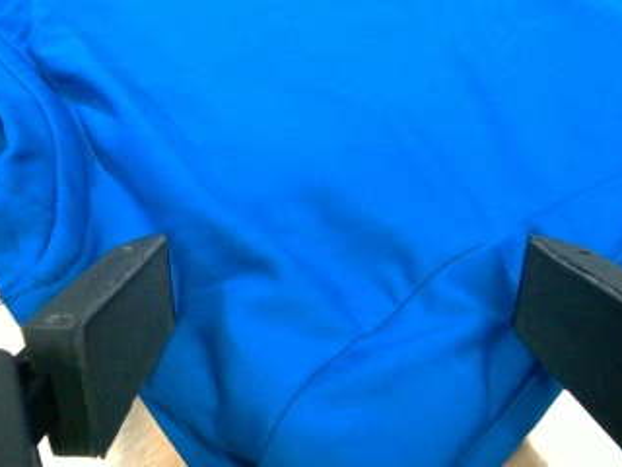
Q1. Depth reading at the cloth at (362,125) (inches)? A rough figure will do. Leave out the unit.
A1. 5

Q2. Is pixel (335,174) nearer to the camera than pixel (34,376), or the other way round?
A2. pixel (34,376)

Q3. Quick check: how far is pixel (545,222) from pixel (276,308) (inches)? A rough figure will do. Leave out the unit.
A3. 3

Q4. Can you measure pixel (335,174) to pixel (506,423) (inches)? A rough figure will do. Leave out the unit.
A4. 3

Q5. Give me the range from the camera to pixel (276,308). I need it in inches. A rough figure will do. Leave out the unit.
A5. 4

